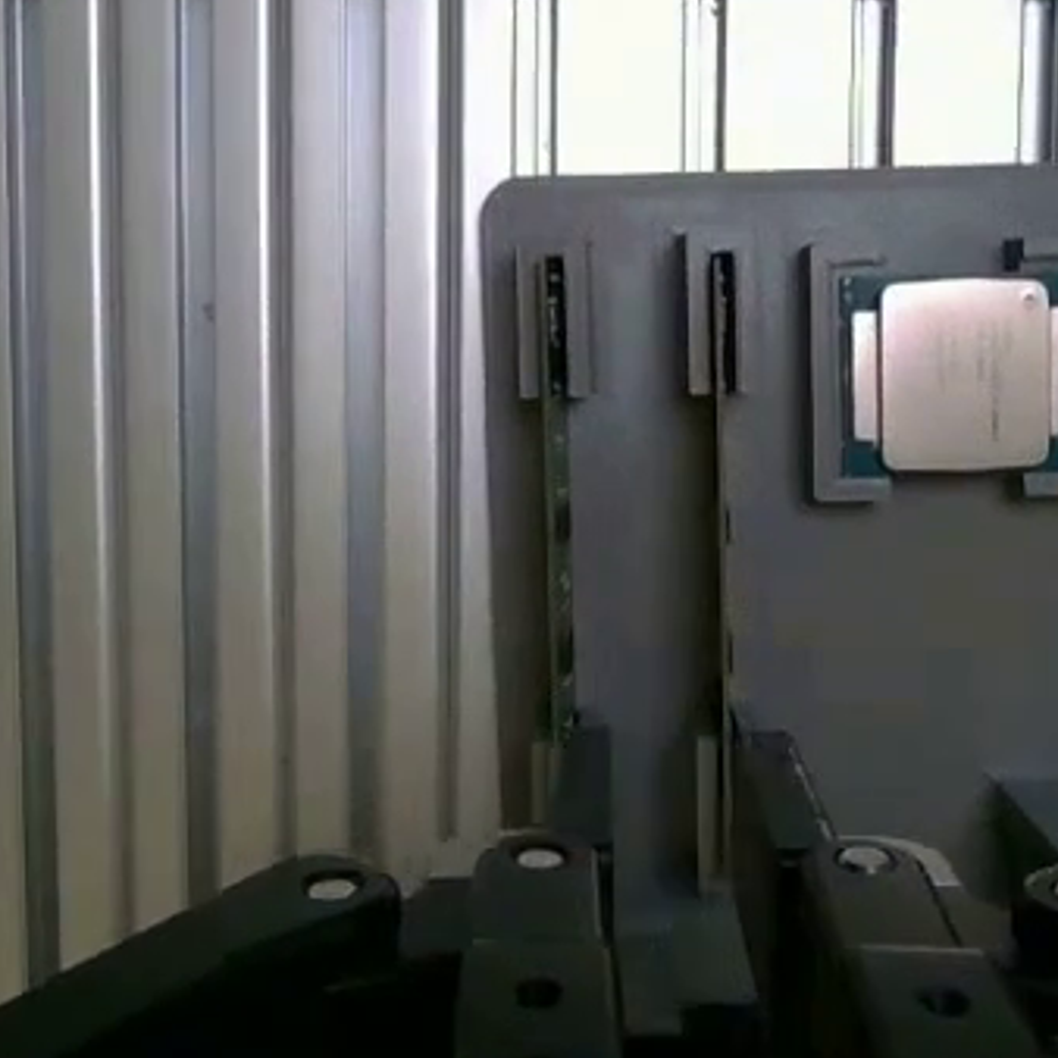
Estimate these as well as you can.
Check whether the width of the silver processor chip at (965, 342) is under 2.8 centimetres. Yes or no?
no

Checking: how far is the silver processor chip at (965, 342) from my camera right now? Use a full sentence.
From where the picture was taken, the silver processor chip at (965, 342) is about 27.0 centimetres away.

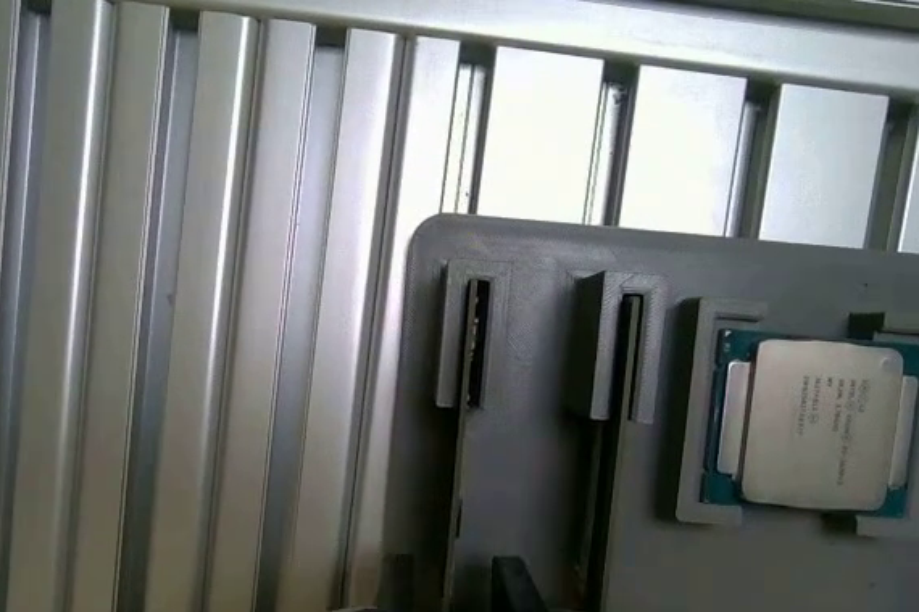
Checking: how far is the silver processor chip at (824, 406) from my camera right now? Use a full sentence.
From where the picture was taken, the silver processor chip at (824, 406) is about 15.7 centimetres away.

